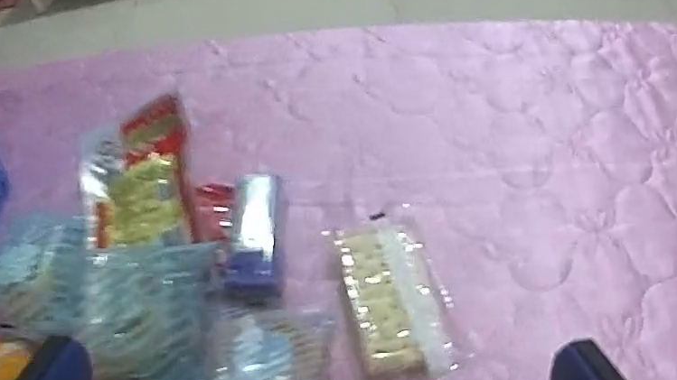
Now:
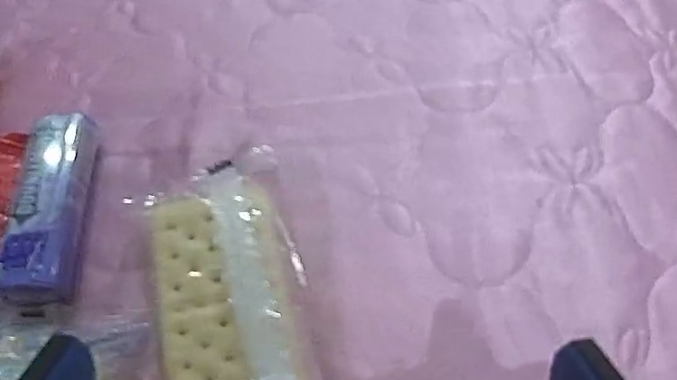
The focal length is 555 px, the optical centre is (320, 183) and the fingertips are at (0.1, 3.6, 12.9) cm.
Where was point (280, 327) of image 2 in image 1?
[430, 310]
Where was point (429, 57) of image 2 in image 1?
[505, 150]
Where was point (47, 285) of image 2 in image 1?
[269, 284]
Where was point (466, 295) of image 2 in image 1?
[532, 295]
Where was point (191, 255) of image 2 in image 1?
[369, 268]
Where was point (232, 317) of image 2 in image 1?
[400, 304]
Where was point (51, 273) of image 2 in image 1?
[271, 277]
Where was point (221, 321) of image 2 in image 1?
[393, 306]
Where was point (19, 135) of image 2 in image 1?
[219, 186]
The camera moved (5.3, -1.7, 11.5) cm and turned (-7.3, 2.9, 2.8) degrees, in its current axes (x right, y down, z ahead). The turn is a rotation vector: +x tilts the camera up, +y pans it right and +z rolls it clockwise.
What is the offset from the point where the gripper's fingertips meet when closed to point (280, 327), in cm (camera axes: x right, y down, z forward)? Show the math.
Match in image 1: (430, 310)
Lens distortion: small
Without the rotation = (430, 310) rotated by (7.3, -2.9, -2.8) degrees = (403, 232)
Disparity in x = 403 - 280 = 123 px
Pixels from centre = 403 - 320 = 83 px
Depth = (focal length * move right - pixels from centre * move ahead) / disparity = (555 * 5.3 - 83 * 11.5) / 123 = (2941.5 - 954.5) / 123 = 1987 / 123 = 16.2 cm
Right of the camera = (x - centre x) * depth / focal length = (280 - 320) * 16.2 / 555 = -1.2 cm
Down from the camera = (y - centre y) * depth / focal length = (327 - 183) * 16.2 / 555 = 4.2 cm
Offset = (right, down, depth) - fingertips = (-1.2, 4.2, 16.2) - (0.1, 3.6, 12.9) = (-1.3, 0.6, 3.3) cm
Between the fingers? no
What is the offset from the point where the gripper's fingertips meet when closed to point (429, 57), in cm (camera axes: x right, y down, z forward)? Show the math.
Match in image 1: (505, 150)
Lens distortion: too large to triangulate
Estimated depth: about 23.2 cm
Right of the camera: about 4.7 cm
Down from the camera: about -5.5 cm
Offset = (right, down, depth) - fingertips = (4.7, -5.5, 23.2) - (0.1, 3.6, 12.9) = (4.6, -9.1, 10.3) cm
Between the fingers? no
